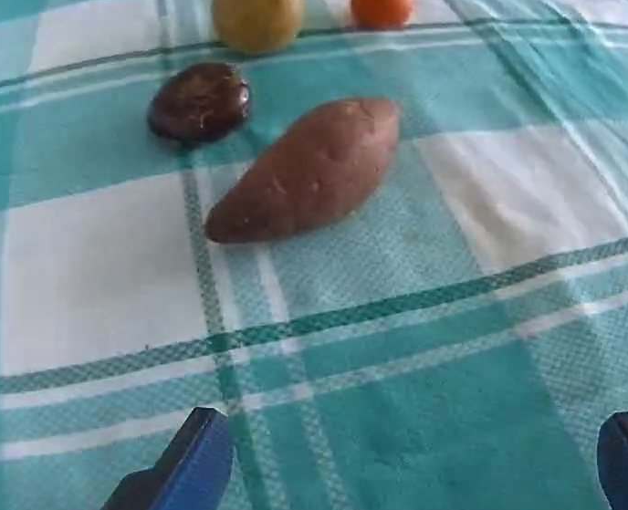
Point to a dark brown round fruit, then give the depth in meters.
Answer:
(197,101), 0.220 meters

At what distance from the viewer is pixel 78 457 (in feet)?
0.507

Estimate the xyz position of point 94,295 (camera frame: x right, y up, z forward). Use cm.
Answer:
(-7.8, -1.4, 18.9)

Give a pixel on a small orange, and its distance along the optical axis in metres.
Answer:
(382, 3), 0.290 metres

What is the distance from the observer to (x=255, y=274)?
0.651ft

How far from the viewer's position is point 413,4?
0.327m

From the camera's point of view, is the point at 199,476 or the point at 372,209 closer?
the point at 199,476

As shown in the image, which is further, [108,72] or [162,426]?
[108,72]

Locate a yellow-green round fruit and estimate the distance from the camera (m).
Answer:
(256, 5), 0.252 m

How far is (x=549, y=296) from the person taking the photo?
0.195 metres

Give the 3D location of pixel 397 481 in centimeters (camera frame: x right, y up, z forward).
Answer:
(2.3, -6.6, 15.5)

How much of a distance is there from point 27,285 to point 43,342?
1.02 inches

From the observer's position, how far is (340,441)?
0.534 feet

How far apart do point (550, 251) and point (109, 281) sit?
16.7cm

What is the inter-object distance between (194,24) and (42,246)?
0.164m

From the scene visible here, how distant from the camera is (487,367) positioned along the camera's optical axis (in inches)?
7.02

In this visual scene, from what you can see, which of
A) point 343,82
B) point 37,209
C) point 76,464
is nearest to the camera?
point 76,464

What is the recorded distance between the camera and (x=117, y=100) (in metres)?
0.255

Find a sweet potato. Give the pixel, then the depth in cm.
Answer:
(309, 181), 18.5 cm

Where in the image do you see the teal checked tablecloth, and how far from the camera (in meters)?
(510, 229), 0.214 meters

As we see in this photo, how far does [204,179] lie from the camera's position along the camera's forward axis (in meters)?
0.224

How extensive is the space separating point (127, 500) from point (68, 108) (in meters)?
0.219
